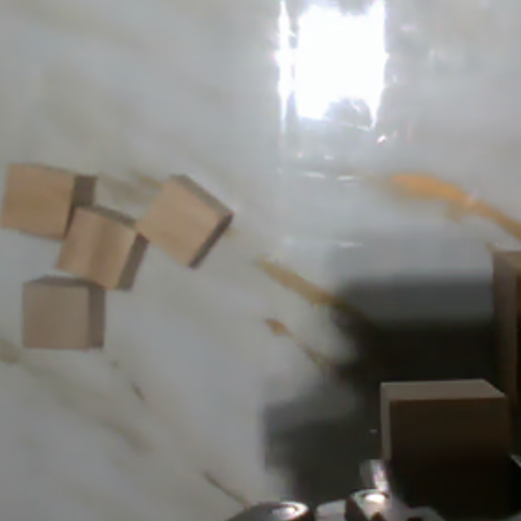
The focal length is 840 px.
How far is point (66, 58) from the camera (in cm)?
39.5
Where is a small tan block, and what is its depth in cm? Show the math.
Pixel: (185, 223)
Endpoints: (162, 249), (207, 191)
Apparent size = √((207 − 162)² + (249 − 191)²) = 73 px
Real size ≈ 3.2 cm
Depth = focal length × real size / apparent size = 840 × 3.2 / 73 = 36.8 cm
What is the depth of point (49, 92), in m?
0.398
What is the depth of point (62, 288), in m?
0.379
